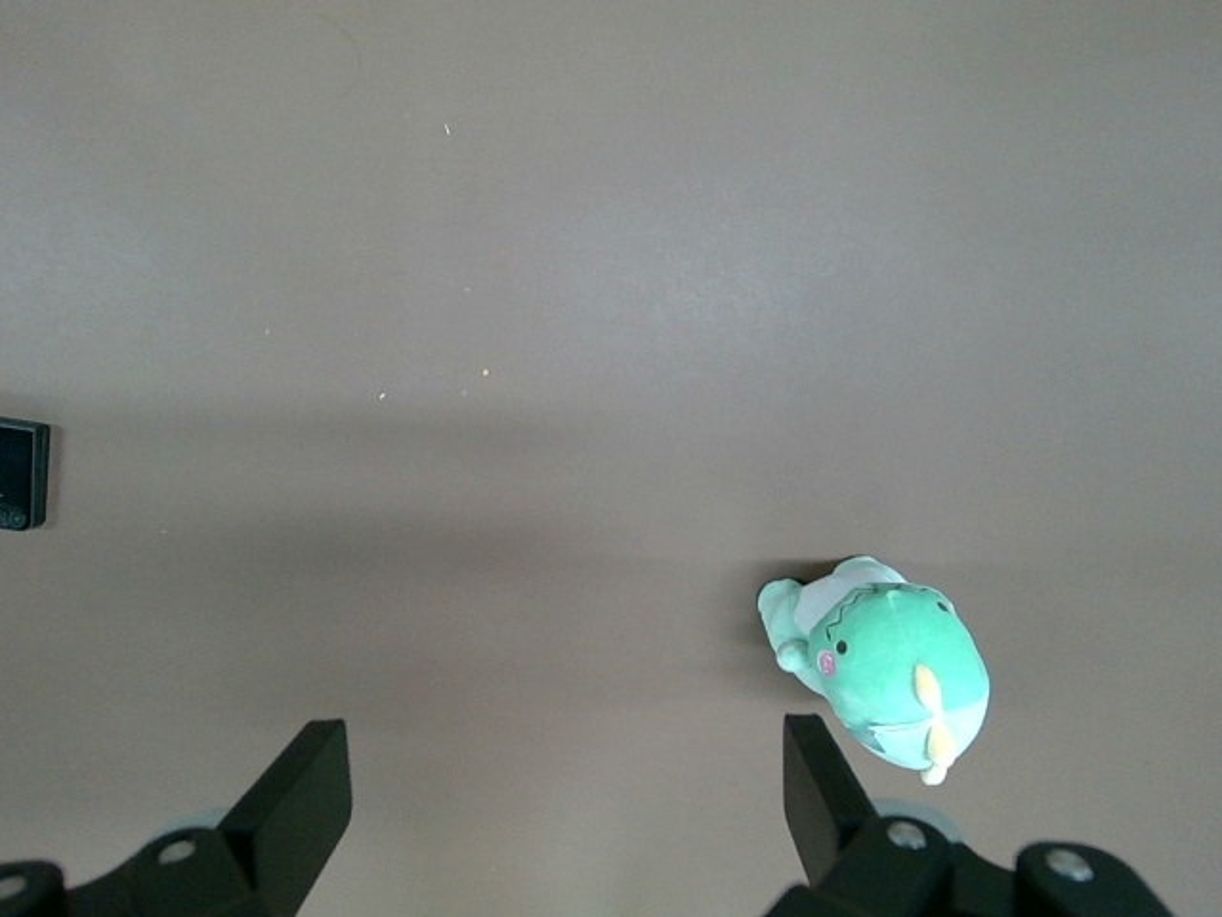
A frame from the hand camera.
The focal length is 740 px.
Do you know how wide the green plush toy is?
3.8 inches

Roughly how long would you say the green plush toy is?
6.1 inches

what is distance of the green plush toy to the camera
17.1 inches

